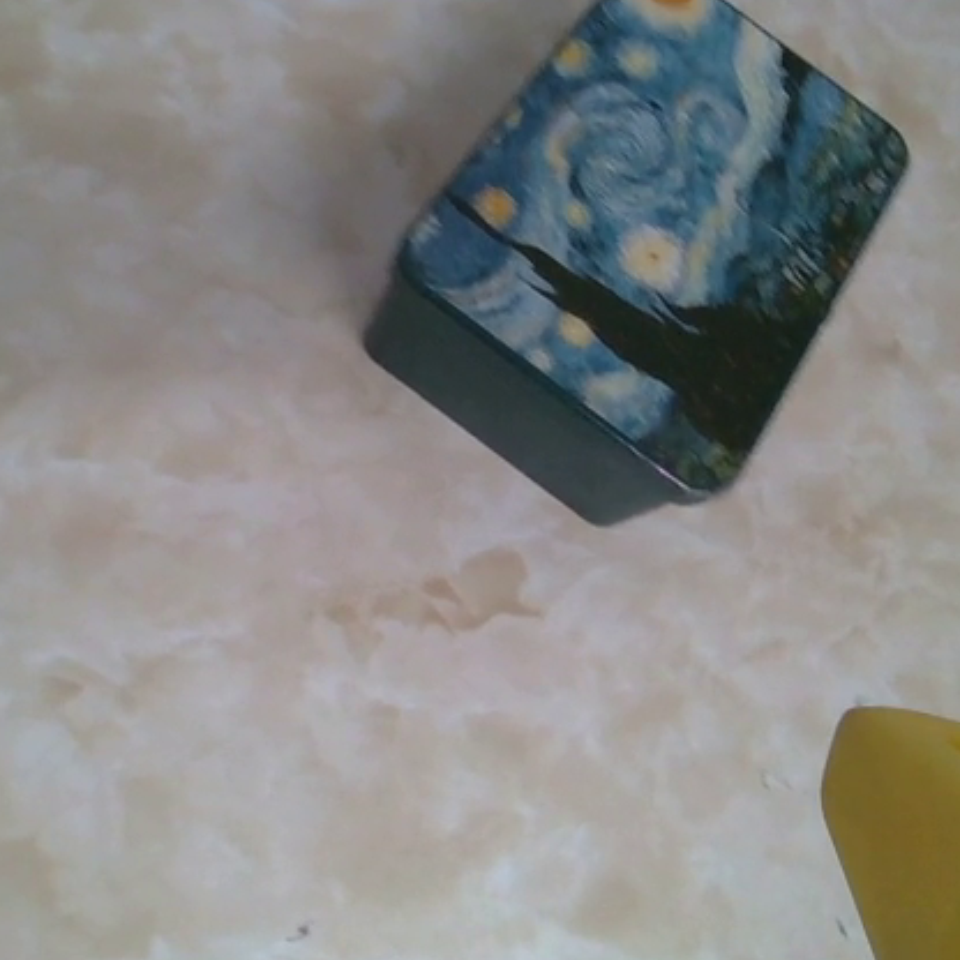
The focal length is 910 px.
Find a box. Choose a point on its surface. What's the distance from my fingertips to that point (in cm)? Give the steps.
Where the fingertips would meet: at (375, 747), depth ≈ 9.4 cm
Box: at (621, 275), depth ≈ 29.3 cm
Ahead = object depth − fingertip depth = 29.3 − 9.4 = 19.9 cm
Right of the fingertips ≈ 8.1 cm
Down from the fingertips ≈ -8.0 cm
Distance = √(ahead² + right² + down²) = √(19.9² + 8.1² + (-8.0)²) = 22.9 cm
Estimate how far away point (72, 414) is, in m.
0.32
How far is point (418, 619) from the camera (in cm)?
32.5
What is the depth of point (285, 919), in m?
0.29
